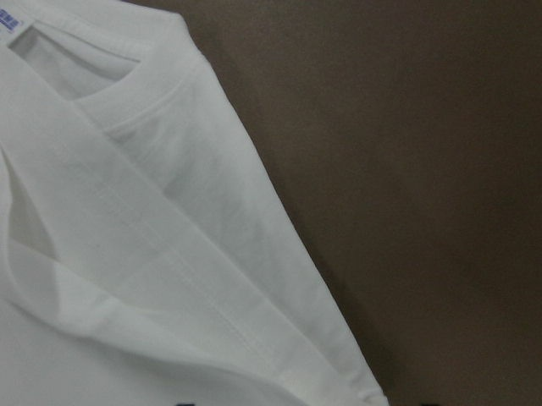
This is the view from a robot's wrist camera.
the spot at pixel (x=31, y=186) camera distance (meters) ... 0.20
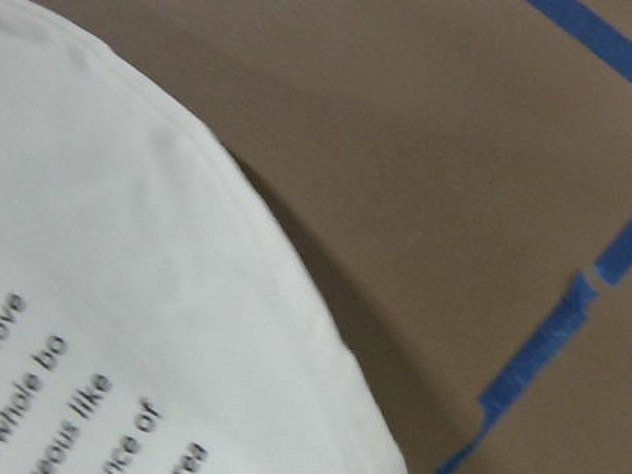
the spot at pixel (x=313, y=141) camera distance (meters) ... 0.24
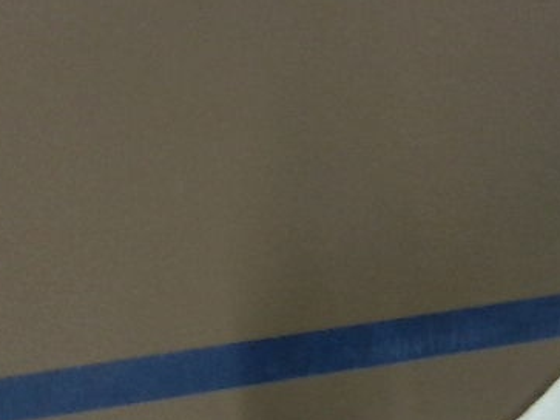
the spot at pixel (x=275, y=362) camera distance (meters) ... 0.16
